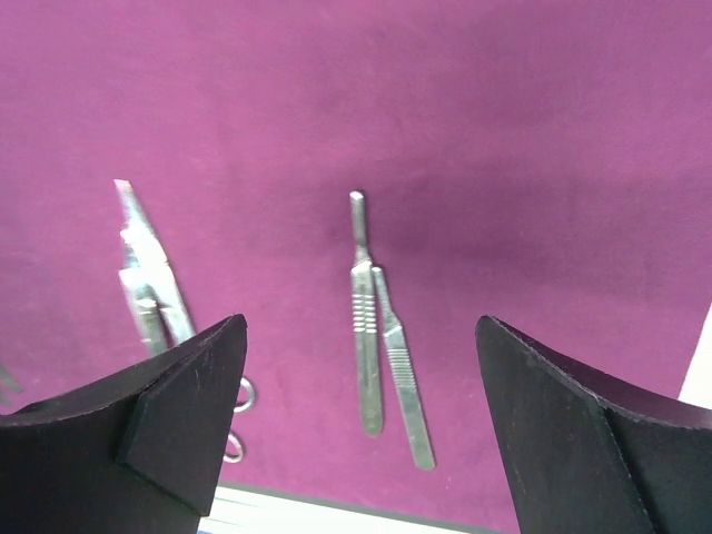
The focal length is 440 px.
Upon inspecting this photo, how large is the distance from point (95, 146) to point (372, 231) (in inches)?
5.04

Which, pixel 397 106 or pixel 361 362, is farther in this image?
pixel 361 362

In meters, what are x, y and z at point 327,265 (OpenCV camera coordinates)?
(-0.016, -0.004, 0.189)

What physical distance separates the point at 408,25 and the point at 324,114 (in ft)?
0.134

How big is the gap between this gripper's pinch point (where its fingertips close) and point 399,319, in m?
0.047

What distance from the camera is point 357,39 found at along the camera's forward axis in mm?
143

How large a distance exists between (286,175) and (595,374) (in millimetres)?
129

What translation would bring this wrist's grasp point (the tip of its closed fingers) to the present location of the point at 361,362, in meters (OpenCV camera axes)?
(0.000, 0.024, 0.061)

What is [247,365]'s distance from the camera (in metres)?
0.234

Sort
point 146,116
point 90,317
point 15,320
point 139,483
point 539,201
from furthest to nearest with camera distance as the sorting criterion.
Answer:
point 15,320, point 90,317, point 146,116, point 539,201, point 139,483

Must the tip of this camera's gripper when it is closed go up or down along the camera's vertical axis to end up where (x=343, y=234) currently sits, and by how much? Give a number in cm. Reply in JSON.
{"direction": "up", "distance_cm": 3.4}

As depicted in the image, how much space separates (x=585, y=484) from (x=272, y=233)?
5.82 inches

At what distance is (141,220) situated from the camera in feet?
0.667

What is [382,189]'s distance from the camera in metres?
0.166

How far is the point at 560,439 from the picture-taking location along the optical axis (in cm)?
8.5

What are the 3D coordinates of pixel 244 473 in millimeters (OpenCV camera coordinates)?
(-79, 131, 285)

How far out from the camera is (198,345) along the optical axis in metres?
0.111

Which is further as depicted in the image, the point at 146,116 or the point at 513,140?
the point at 146,116

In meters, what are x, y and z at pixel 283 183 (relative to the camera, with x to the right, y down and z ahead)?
(-0.033, -0.036, 0.176)

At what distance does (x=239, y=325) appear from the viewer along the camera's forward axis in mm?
139

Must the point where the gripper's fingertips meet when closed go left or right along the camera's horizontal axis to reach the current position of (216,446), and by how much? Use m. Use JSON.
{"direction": "left", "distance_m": 0.039}

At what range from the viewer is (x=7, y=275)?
0.249m

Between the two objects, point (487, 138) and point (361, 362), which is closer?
point (487, 138)

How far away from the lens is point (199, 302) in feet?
0.721

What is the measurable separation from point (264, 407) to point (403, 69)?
0.190 m

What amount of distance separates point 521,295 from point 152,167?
0.163 meters

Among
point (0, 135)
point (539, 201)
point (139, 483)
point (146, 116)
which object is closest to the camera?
point (139, 483)
